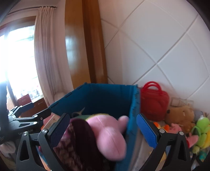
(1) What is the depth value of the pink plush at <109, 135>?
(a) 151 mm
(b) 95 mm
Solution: (a)
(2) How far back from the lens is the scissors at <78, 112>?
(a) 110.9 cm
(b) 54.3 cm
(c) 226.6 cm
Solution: (b)
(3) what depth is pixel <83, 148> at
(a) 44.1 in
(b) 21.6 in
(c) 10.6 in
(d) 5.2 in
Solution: (d)
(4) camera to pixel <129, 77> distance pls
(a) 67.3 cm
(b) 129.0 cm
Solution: (a)
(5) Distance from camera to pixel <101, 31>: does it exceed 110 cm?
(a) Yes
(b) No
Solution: (b)
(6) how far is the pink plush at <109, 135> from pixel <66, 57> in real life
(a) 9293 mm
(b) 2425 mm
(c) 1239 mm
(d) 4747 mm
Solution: (c)
